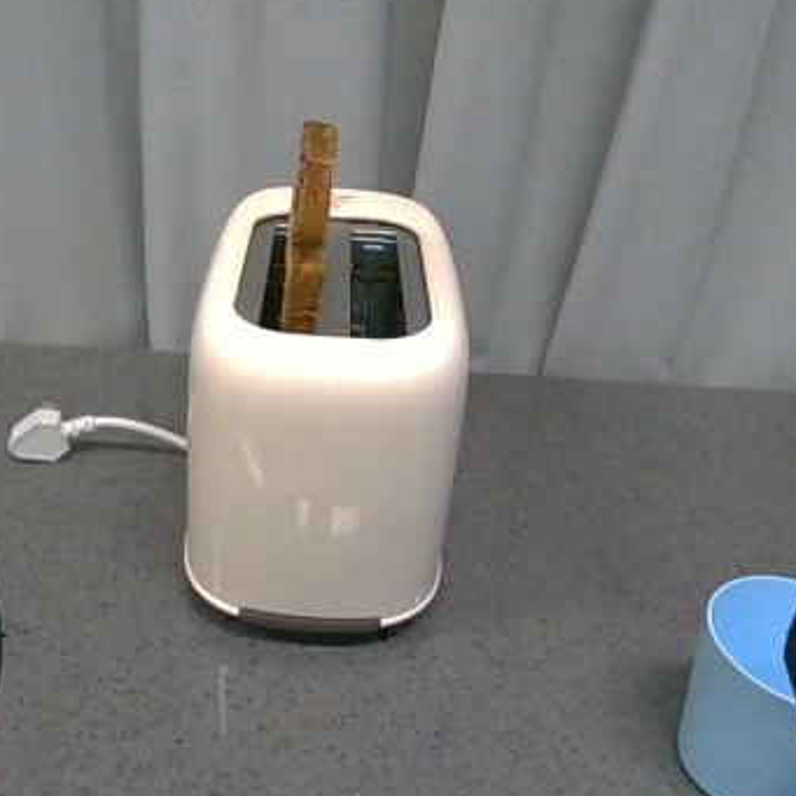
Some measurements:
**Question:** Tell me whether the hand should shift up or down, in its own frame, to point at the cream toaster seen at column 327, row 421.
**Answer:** The gripper should go down.

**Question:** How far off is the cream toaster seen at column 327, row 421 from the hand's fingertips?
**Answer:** Distance is 299mm.

